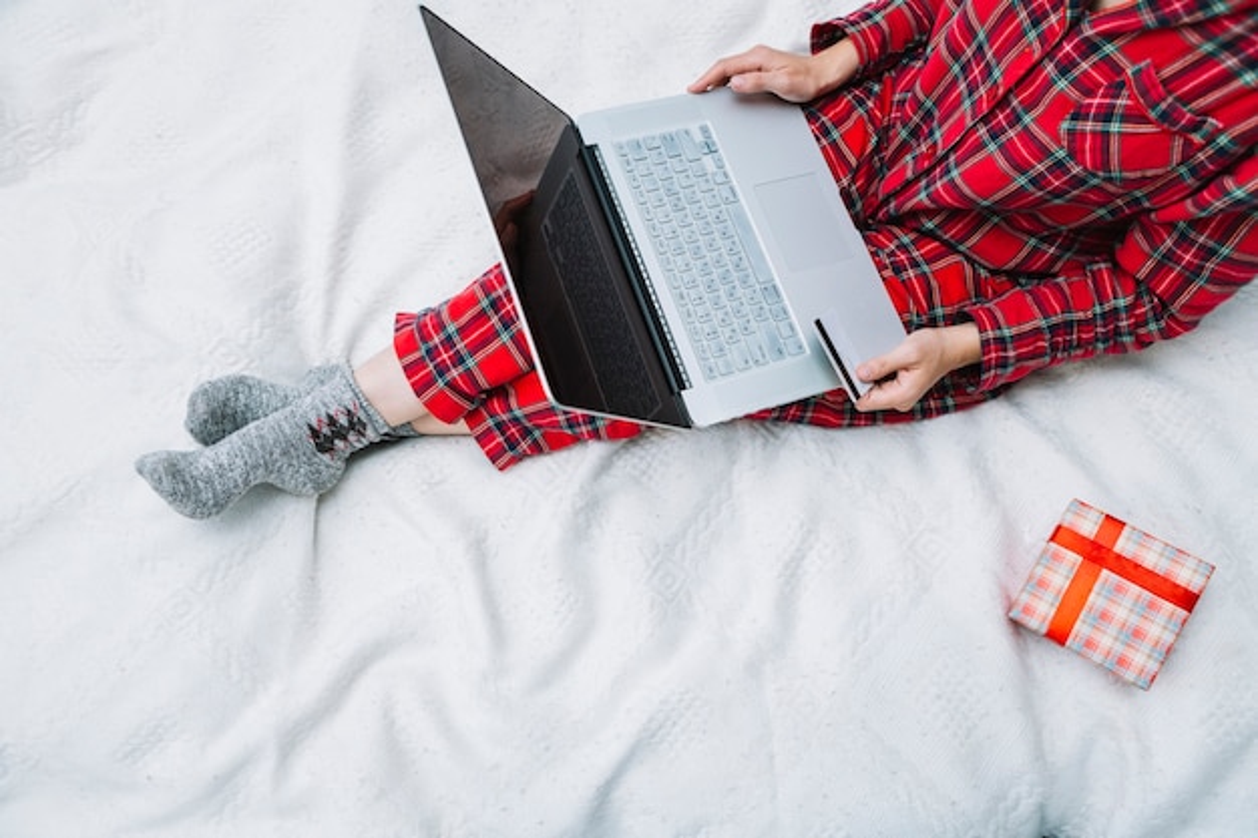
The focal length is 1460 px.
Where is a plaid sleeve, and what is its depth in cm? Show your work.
Position in the image: (1130, 286)
Opposite edges: (981, 366), (1256, 218)
Span in the image = sqrt((1256 - 981)**2 + (366 - 218)**2) = 312 px
Real span ~ 33.3 cm
Distance from the camera = focal length * real span / span in the image = 1460 * 33.3 / 312 = 155.8 cm
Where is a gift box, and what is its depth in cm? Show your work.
Position in the image: (1112, 593)
Opposite edges: (1035, 565), (1186, 619)
Span in the image = sqrt((1186 - 1035)**2 + (619 - 565)**2) = 160 px
Real span ~ 17.1 cm
Distance from the camera = focal length * real span / span in the image = 1460 * 17.1 / 160 = 156.0 cm
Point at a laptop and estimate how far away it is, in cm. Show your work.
Position in the image: (670, 248)
Opposite edges: (421, 7), (867, 384)
Span in the image = sqrt((867 - 421)**2 + (384 - 7)**2) = 584 px
Real span ~ 61.3 cm
Distance from the camera = focal length * real span / span in the image = 1460 * 61.3 / 584 = 153.2 cm
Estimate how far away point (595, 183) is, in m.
1.536
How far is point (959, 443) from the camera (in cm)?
168.0
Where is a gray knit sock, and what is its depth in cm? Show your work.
Position in the image: (272, 451)
Opposite edges: (157, 493), (376, 412)
Span in the image = sqrt((376 - 157)**2 + (493 - 412)**2) = 233 px
Real span ~ 25.4 cm
Distance from the camera = focal length * real span / span in the image = 1460 * 25.4 / 233 = 159.2 cm
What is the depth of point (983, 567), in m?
1.607
